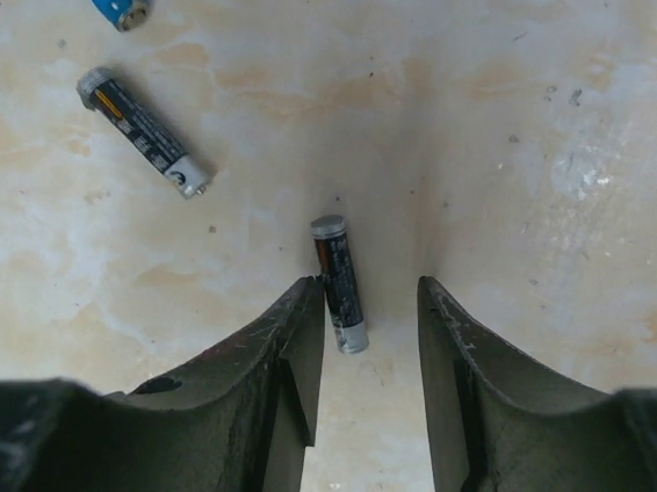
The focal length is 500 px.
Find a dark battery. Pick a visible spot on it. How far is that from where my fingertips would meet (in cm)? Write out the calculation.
Where the fingertips would meet: pixel (367, 286), depth ≈ 14.9 cm
Dark battery: pixel (327, 225), depth ≈ 14.6 cm
Ahead = object depth - fingertip depth = 14.6 - 14.9 = -0.3 cm
Right of the fingertips ≈ -1.1 cm
Down from the fingertips ≈ -1.8 cm
Straight-line distance = √(ahead² + right² + down²) = √((-0.3)² + (-1.1)² + (-1.8)²) = 2.1 cm
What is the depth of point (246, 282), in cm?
15.9
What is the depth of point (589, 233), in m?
0.143
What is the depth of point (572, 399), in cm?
6.3
